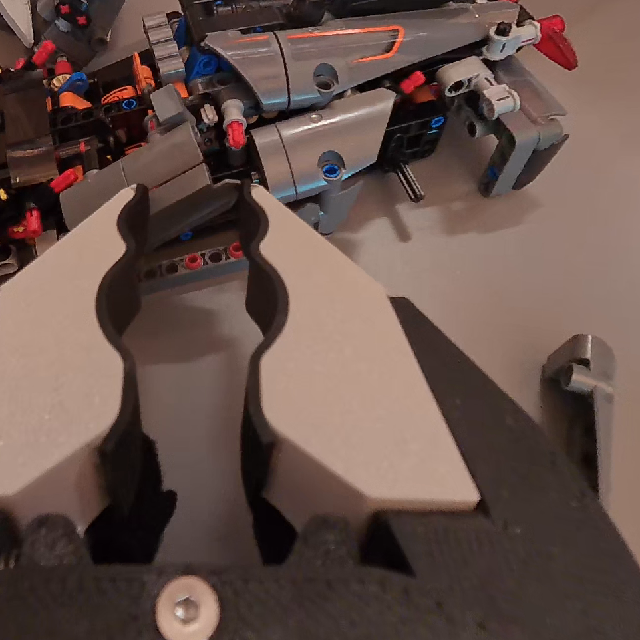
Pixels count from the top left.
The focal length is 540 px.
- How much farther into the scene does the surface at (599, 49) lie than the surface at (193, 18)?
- 9.3 cm
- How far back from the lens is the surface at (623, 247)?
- 20.7 cm
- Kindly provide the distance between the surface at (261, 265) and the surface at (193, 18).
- 10.3 cm
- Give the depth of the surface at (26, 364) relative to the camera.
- 7.3 cm
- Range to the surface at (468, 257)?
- 20.1 cm
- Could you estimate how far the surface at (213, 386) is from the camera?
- 17.5 cm
